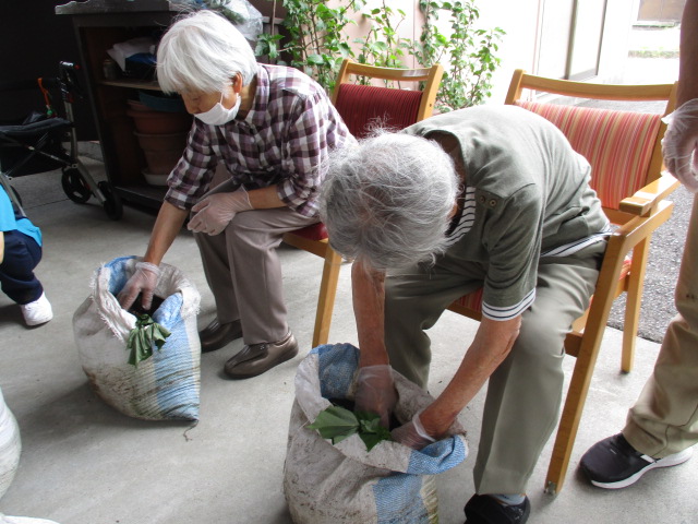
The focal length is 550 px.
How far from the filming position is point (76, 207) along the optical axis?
11.2 ft

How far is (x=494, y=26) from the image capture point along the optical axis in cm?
402

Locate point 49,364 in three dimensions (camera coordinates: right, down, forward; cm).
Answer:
(-105, 36, 192)

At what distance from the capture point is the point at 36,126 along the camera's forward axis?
2.93 metres

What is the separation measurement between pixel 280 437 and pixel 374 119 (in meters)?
1.07

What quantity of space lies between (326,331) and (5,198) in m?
1.26

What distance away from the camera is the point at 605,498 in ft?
4.46

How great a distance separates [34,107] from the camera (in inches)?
170

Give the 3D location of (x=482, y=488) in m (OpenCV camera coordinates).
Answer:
(0.30, 0.50, 1.22)

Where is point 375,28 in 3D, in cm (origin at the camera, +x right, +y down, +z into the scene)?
(16, -136, 320)

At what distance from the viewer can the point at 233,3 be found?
240cm

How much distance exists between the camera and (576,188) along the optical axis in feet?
4.17

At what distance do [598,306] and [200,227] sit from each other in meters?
1.16

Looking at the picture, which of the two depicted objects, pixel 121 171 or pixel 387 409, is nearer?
pixel 387 409

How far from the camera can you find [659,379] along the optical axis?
1320mm

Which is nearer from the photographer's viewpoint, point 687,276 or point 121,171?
point 687,276

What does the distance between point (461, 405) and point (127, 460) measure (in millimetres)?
964

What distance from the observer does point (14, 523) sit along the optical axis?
1.17 metres

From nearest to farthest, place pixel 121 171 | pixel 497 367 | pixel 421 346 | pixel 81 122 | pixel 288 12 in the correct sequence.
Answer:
pixel 497 367 < pixel 421 346 < pixel 288 12 < pixel 121 171 < pixel 81 122

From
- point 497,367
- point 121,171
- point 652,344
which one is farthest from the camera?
point 121,171

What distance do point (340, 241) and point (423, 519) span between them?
0.63 meters

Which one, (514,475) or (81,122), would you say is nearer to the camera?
(514,475)

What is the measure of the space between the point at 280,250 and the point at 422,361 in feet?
4.78
